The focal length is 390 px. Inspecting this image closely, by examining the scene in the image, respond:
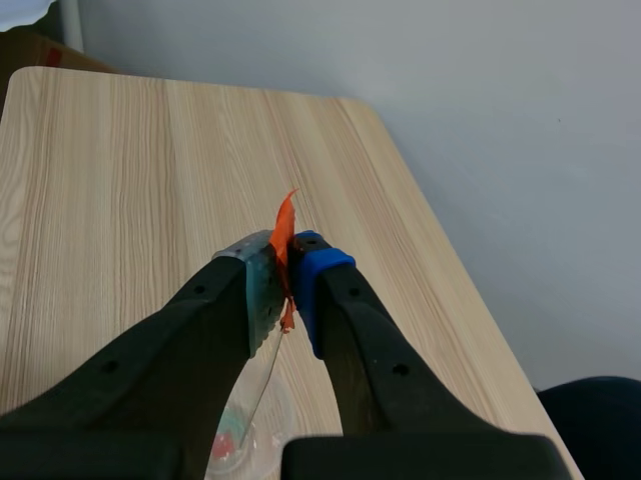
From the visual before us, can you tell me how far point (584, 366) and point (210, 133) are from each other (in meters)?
1.260

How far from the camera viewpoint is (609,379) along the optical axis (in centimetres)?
50.9

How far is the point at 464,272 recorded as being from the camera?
0.609m

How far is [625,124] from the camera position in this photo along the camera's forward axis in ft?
2.269

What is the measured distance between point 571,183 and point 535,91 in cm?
22.2

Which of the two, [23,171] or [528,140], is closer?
[23,171]

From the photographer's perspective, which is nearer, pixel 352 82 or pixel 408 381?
pixel 408 381

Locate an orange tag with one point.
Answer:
[282, 225]

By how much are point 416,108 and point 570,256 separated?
0.520 metres

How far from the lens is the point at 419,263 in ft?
1.932

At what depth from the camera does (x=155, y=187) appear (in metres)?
0.513

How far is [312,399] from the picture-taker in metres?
0.415

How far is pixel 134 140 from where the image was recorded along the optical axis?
548mm

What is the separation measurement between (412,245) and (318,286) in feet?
1.706

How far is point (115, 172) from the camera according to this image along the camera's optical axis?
19.91 inches

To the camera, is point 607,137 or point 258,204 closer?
point 258,204

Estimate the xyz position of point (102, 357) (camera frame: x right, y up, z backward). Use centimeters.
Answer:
(-3.8, -2.0, -6.6)

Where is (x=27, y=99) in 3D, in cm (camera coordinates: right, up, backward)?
(-40.8, 18.9, -52.8)
